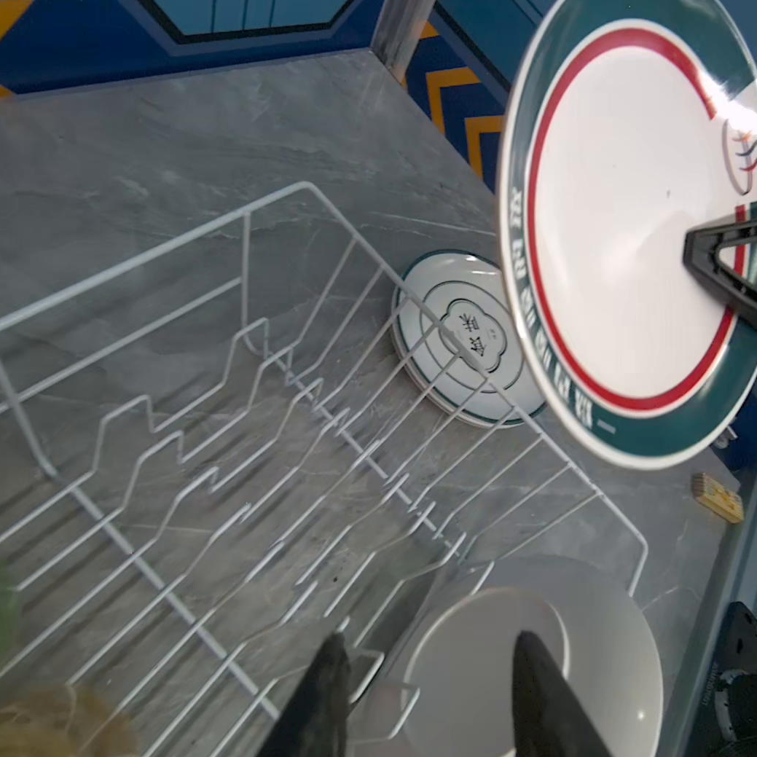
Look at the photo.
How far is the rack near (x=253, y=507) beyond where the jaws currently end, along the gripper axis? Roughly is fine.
0.20 m
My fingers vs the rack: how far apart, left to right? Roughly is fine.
0.12 m to the left
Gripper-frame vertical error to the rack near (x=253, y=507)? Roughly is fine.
0.13 m down
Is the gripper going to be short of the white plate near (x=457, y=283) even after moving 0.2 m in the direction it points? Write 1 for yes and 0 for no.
1
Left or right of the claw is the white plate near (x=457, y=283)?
Right
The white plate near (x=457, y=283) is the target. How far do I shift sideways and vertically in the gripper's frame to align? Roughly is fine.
0.03 m to the right, 0.05 m down
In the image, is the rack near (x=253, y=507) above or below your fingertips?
Above
